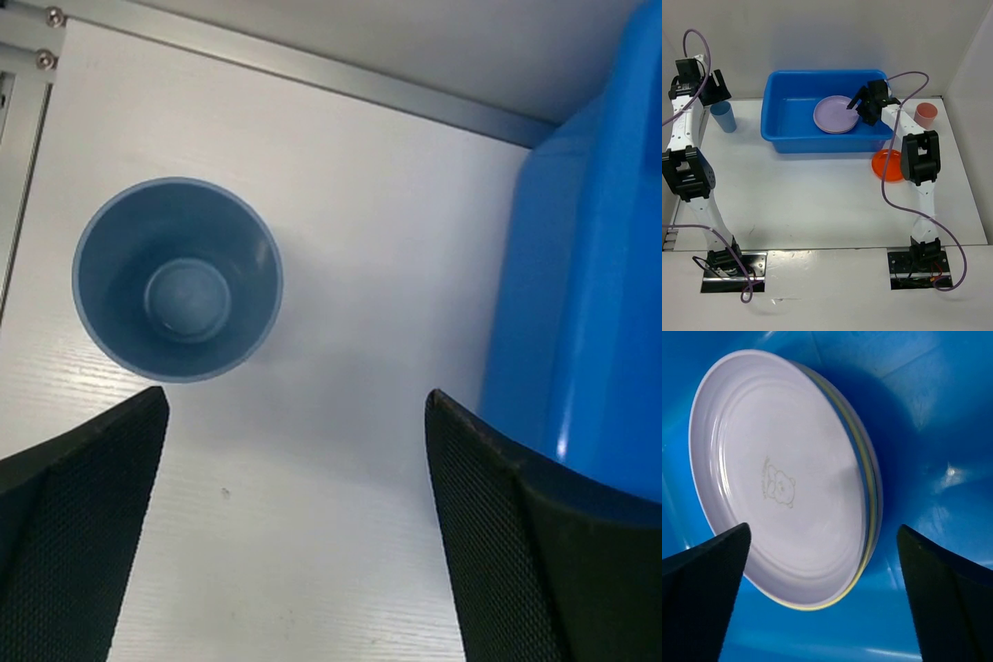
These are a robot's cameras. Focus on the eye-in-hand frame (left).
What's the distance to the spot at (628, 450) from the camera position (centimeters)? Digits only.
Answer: 42.1
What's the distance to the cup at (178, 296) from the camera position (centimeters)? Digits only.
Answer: 34.4
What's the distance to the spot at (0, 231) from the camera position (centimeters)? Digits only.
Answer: 33.1
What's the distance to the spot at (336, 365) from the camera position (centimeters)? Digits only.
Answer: 37.1
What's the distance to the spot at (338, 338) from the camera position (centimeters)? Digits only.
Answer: 37.2
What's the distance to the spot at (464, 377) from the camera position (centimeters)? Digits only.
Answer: 39.4
